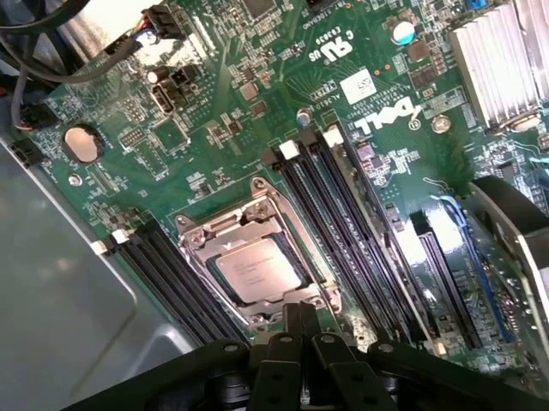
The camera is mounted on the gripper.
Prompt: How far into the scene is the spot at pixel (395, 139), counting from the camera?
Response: 161 mm

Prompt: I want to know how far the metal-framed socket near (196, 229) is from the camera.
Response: 201 mm

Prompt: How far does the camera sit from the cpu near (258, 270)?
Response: 202 mm

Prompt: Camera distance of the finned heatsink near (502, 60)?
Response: 130 mm

